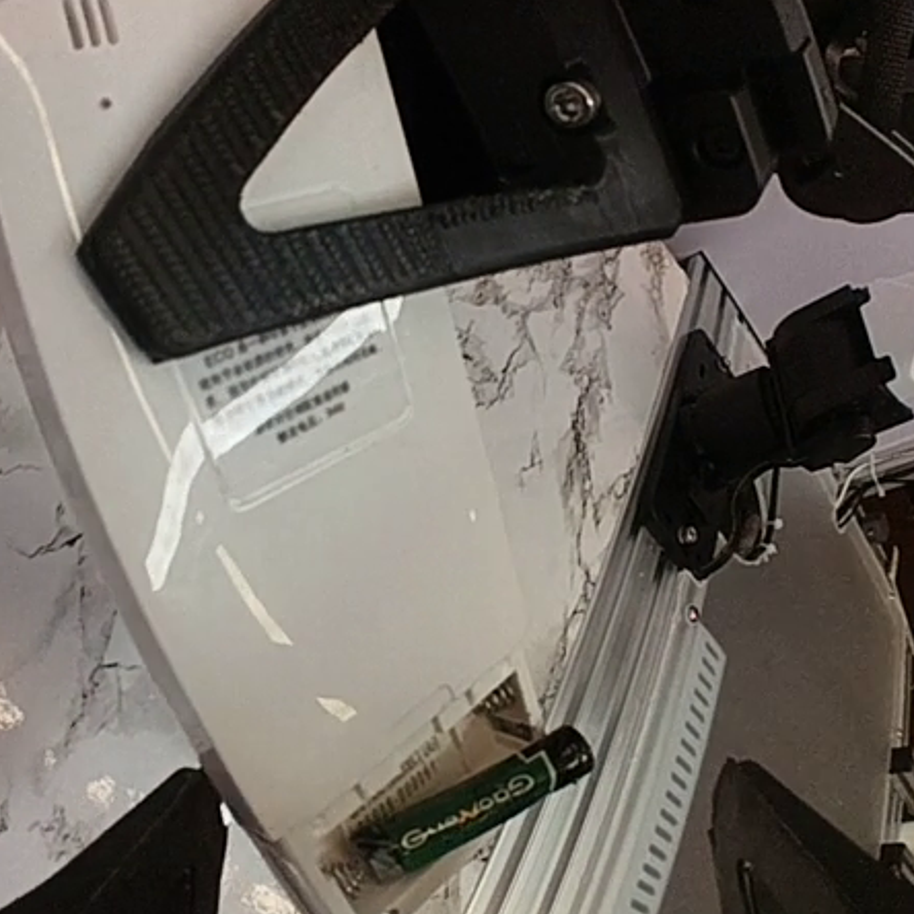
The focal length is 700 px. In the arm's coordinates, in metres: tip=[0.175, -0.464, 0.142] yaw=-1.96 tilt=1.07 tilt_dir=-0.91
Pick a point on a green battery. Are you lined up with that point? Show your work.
Green battery: pixel (435, 826)
Spot straight below the gripper: (434, 807)
Error right in the image: about 0.000 m
Error up in the image: about -0.002 m
Image right, in the arm's axes = (cos(yaw), sin(yaw)) = (cos(-1.96), sin(-1.96)) = (-0.379, -0.925)
Image up, in the arm's axes = (-sin(yaw), cos(yaw)) = (0.925, -0.379)
Move = error right * image right + error up * image up = 0.000 * (-0.379, -0.925) + (-0.002) * (0.925, -0.379) = (-0.002, 0.001) m
Target = tip + move = (0.175, -0.464) + (-0.002, 0.001) = (0.173, -0.463) m
Distance to move = sqrt((-0.002)^2 + 0.001^2) = 0.002 m
Lined up (within 0.02 m)? 0.002 < 0.02, so yes
